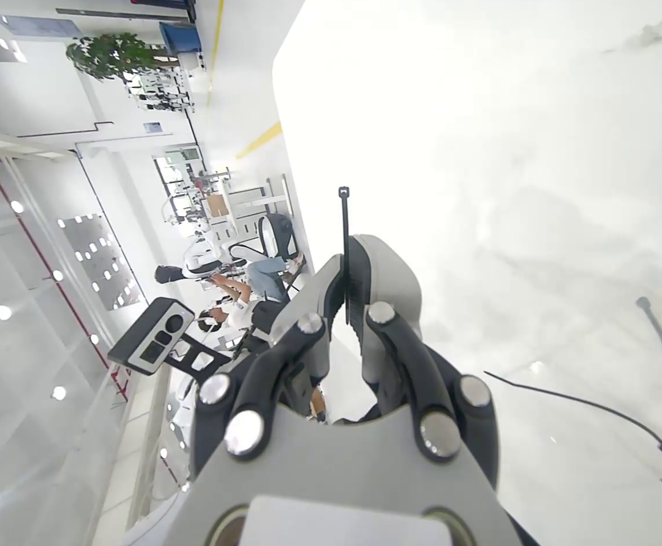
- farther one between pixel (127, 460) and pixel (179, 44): Pixel (127, 460)
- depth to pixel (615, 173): 0.4 feet
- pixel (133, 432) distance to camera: 17.0 feet
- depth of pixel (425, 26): 0.6 feet
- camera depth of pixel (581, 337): 0.5 feet
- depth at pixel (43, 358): 14.4 feet
